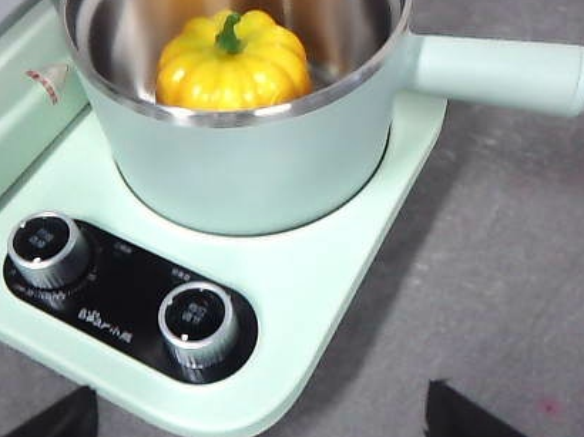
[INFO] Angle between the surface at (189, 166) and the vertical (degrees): 2
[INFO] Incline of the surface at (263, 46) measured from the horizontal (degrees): 4
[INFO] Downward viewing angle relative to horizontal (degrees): 55
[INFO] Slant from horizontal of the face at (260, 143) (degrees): 90
